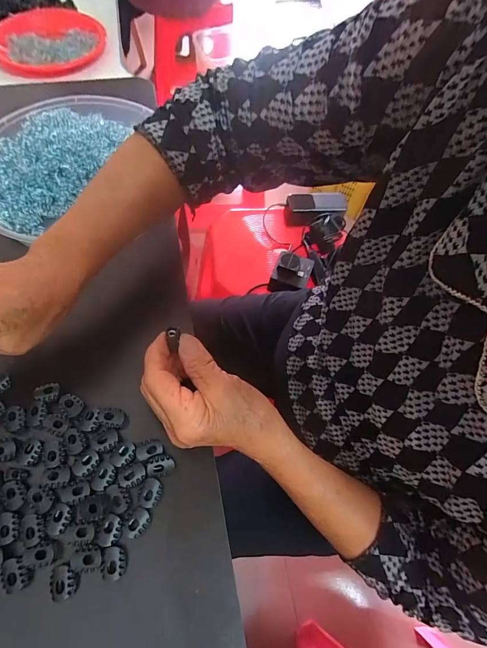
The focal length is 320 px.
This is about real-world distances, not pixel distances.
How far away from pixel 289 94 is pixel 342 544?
0.34 metres

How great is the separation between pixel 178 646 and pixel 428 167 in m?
0.41

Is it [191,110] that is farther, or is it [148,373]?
[191,110]

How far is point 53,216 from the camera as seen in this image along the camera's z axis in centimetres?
36.0

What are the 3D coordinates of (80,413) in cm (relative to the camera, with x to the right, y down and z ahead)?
(-13.8, 7.7, 25.1)

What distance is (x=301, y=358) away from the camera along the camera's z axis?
37.3 centimetres

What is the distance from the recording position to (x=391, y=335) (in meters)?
0.26

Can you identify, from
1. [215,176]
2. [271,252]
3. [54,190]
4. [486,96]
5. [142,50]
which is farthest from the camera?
[142,50]

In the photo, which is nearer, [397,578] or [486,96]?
[486,96]

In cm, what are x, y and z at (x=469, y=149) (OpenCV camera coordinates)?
(11.8, -9.0, 19.6)

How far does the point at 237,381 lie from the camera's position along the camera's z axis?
0.23 m

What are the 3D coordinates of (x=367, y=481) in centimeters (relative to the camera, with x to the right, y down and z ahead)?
(12.0, 15.8, 31.3)

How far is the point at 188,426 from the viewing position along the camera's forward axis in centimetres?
20.4

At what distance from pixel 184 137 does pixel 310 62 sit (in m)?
0.10

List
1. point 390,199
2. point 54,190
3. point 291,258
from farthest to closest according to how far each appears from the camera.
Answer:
point 291,258 > point 54,190 > point 390,199

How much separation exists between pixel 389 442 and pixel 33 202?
1.420ft

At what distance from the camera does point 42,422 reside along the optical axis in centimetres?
24.3

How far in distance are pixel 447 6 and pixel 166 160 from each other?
7.18 inches

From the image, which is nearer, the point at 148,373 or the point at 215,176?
the point at 148,373

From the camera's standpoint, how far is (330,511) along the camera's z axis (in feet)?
0.82

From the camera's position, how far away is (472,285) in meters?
0.19

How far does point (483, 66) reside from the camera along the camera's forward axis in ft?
0.58

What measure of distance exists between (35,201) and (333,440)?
415 mm
